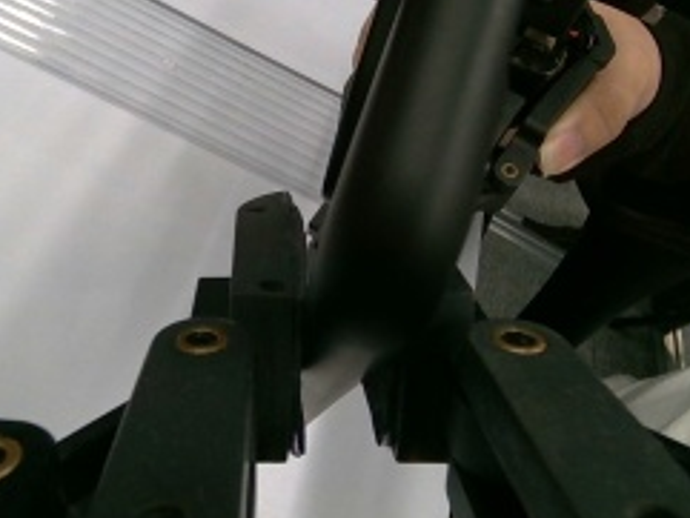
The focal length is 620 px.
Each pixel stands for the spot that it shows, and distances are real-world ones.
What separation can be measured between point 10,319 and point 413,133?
23.0cm

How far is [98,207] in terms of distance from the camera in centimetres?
28.7

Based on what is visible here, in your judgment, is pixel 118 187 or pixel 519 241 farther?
pixel 519 241

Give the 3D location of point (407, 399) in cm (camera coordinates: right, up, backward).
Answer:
(0.8, -1.9, -8.7)

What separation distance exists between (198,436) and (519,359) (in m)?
0.038

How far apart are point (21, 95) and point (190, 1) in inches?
5.58

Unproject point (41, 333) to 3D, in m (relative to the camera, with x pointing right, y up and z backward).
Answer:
(-0.125, -0.031, -0.245)

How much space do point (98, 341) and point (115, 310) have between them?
17 mm

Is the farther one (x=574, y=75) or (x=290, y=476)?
(x=290, y=476)

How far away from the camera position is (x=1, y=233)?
0.258 metres

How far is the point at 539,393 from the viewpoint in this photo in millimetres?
69

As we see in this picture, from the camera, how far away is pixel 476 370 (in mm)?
76

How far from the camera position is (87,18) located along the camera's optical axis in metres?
0.343

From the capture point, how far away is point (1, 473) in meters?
0.056

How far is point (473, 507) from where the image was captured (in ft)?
0.253

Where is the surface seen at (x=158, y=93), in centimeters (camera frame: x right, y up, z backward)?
(-10.5, 9.3, -33.9)

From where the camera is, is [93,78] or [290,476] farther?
[93,78]

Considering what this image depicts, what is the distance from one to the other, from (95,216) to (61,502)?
0.245 m

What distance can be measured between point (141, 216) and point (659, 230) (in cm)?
32.7

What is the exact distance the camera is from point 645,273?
512mm

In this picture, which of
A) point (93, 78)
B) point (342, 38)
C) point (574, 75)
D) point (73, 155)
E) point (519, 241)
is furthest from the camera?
point (519, 241)

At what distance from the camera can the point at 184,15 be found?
38.1cm

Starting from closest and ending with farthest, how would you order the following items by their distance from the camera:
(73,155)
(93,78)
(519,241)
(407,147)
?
(407,147)
(73,155)
(93,78)
(519,241)
